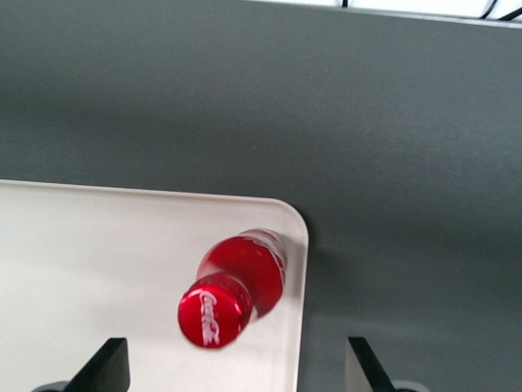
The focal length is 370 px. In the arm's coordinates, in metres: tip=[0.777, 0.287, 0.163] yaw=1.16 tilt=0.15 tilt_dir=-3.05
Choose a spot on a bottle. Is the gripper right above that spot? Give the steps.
Bottle: at (232, 294)
Going straight down, the gripper lands at: (237, 333)
Offset right in the picture: about -0.003 m
Offset up in the picture: about 0.018 m
Picture right, in the arm's axes = (cos(yaw), sin(yaw)) = (cos(1.16), sin(1.16)) = (0.399, 0.917)
Picture up, in the arm's axes = (-sin(yaw), cos(yaw)) = (-0.917, 0.399)
Move = offset right * picture right + offset up * picture up = -0.003 * (0.399, 0.917) + 0.018 * (-0.917, 0.399) = (-0.018, 0.004) m
Target = tip + move = (0.777, 0.287) + (-0.018, 0.004) = (0.759, 0.291) m
Length of the move = sqrt((-0.018)^2 + 0.004^2) = 0.018 m
Lined up (within 0.02 m)? 0.018 < 0.02, so yes
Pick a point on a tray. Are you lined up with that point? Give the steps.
Tray: at (61, 275)
Going straight down, the gripper lands at: (237, 333)
Offset right in the picture: about -0.182 m
Offset up in the picture: about 0.004 m
Picture right, in the arm's axes = (cos(yaw), sin(yaw)) = (cos(1.16), sin(1.16)) = (0.399, 0.917)
Picture up, in the arm's axes = (-sin(yaw), cos(yaw)) = (-0.917, 0.399)
Move = offset right * picture right + offset up * picture up = -0.182 * (0.399, 0.917) + 0.004 * (-0.917, 0.399) = (-0.076, -0.165) m
Target = tip + move = (0.777, 0.287) + (-0.076, -0.165) = (0.701, 0.122) m
Length of the move = sqrt((-0.076)^2 + (-0.165)^2) = 0.182 m
Lined up (within 0.02 m)? 0.182 >= 0.02, so no
